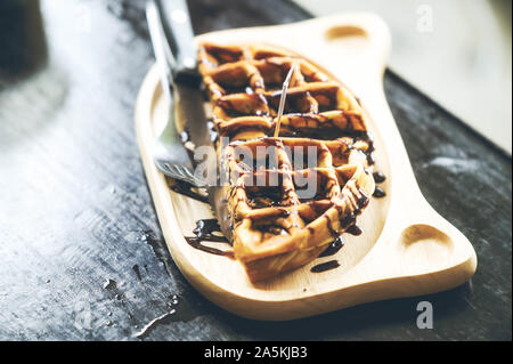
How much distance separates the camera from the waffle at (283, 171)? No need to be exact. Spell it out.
Four hundred thirty-five millimetres
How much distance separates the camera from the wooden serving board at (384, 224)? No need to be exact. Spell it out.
Four hundred fifty-eight millimetres
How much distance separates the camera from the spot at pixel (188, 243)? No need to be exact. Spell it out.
Four hundred forty-eight millimetres
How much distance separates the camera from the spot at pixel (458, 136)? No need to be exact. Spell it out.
Five hundred forty-two millimetres
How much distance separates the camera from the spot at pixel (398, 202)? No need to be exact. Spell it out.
Four hundred sixty-six millimetres
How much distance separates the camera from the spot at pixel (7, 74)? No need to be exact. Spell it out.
Five hundred thirty-one millimetres
